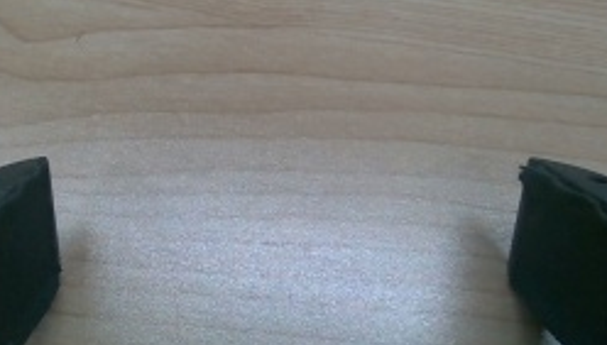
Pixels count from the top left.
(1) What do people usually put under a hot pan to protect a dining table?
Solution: A trivet or heatproof mat
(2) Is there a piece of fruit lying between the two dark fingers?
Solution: No, nothing is there.
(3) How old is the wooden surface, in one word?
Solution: Unknown
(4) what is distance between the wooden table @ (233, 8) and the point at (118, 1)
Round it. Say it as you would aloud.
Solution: three centimetres
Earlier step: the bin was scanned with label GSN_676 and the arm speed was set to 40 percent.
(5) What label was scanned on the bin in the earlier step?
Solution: The label scanned on the bin was GSN_676.
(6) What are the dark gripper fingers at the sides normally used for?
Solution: They are normally used to grasp and hold objects.
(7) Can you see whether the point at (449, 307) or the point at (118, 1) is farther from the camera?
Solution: the point at (118, 1)
